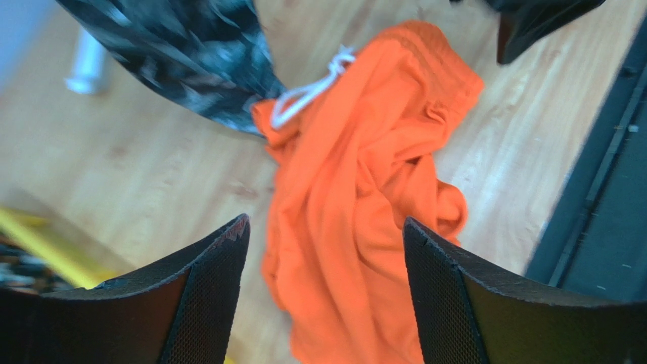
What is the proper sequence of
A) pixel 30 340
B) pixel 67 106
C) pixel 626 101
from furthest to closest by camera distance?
1. pixel 67 106
2. pixel 626 101
3. pixel 30 340

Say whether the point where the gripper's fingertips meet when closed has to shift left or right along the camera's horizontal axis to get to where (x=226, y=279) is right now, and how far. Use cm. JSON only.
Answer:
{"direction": "left", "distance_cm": 3.5}

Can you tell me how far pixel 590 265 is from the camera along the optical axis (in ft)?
0.955

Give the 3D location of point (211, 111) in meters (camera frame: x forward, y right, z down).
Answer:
(0.334, -0.119, -0.075)

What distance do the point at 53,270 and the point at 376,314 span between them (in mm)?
365

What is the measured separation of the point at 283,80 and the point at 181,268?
1.093 ft

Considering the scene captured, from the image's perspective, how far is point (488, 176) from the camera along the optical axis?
32.3 cm

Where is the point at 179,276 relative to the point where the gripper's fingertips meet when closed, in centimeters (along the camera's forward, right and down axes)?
(-6.7, -3.7, 0.4)

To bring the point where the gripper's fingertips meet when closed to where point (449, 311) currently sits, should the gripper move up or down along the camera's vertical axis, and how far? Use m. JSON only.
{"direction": "down", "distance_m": 0.018}

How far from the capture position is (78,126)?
0.431 meters

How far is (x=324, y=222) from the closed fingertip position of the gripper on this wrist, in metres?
0.111

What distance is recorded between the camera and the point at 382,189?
0.295 m

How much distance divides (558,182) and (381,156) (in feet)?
0.585

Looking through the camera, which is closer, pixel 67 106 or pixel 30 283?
pixel 30 283

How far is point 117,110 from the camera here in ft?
1.391

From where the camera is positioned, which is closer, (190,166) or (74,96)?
(190,166)

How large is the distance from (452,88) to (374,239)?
0.509ft

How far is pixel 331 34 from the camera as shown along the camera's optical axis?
38.8cm

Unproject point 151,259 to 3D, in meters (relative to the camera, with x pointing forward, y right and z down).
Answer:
(0.372, -0.201, 0.085)

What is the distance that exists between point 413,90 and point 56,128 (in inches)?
18.34

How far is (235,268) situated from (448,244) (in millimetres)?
80

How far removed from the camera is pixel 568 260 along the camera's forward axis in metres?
0.297

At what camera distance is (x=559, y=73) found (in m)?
0.331

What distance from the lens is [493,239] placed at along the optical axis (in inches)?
12.25

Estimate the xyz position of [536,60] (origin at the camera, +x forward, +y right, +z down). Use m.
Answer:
(0.337, 0.216, -0.129)

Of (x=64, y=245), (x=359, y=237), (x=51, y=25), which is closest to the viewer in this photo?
(x=359, y=237)

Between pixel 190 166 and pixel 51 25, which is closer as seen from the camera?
pixel 190 166
